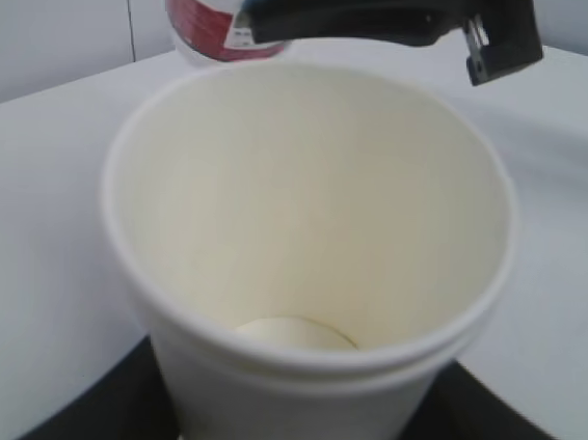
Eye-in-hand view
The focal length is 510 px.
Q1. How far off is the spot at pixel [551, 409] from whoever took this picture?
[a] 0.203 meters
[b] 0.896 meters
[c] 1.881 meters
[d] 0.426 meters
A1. [a] 0.203 meters

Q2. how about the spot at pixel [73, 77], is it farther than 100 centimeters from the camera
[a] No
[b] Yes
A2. [a] No

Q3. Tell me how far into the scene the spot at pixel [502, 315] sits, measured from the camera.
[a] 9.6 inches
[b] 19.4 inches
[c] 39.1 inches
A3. [a] 9.6 inches

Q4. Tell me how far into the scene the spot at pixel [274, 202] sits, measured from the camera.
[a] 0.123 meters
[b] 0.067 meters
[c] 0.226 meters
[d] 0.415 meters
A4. [a] 0.123 meters

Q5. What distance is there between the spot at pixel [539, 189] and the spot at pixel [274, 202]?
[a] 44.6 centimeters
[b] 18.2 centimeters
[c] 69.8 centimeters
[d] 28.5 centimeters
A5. [d] 28.5 centimeters

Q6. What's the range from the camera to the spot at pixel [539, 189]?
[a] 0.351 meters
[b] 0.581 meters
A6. [a] 0.351 meters

